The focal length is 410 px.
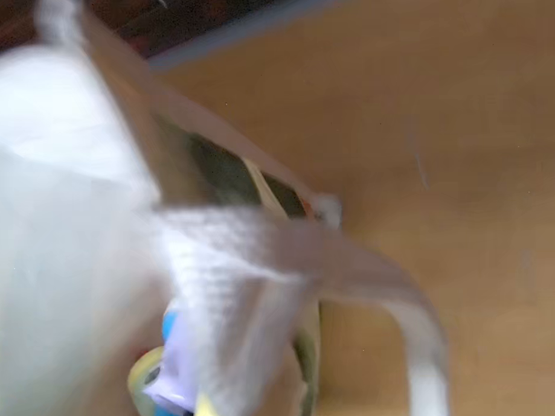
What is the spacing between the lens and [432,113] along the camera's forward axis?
12.31 inches

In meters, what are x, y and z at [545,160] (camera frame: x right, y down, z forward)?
(0.155, -0.025, 0.277)

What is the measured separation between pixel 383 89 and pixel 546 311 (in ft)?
0.570

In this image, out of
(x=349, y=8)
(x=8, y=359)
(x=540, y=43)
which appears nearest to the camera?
(x=8, y=359)

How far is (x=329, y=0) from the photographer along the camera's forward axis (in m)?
0.382

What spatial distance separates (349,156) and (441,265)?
0.099 metres

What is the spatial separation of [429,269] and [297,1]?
25.5cm

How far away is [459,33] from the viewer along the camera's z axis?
32.4 centimetres

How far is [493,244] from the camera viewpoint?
272mm

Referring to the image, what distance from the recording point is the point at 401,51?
33.8 cm

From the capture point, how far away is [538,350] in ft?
0.807

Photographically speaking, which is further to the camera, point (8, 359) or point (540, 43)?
point (540, 43)

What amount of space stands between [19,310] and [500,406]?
0.913 ft

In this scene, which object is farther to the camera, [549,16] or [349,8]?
[349,8]

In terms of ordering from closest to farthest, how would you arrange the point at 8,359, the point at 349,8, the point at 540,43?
the point at 8,359 → the point at 540,43 → the point at 349,8

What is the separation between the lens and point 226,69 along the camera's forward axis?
40.9 centimetres

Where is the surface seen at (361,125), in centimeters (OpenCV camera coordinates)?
(6.0, -5.7, 33.1)

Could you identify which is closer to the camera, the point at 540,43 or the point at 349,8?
the point at 540,43

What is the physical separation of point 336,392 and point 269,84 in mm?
248

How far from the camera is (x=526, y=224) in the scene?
0.883 feet

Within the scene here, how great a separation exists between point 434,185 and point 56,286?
0.252 metres

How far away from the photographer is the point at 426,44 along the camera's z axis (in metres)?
0.332

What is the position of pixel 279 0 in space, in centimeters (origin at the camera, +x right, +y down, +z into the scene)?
(-0.2, -18.1, 40.5)
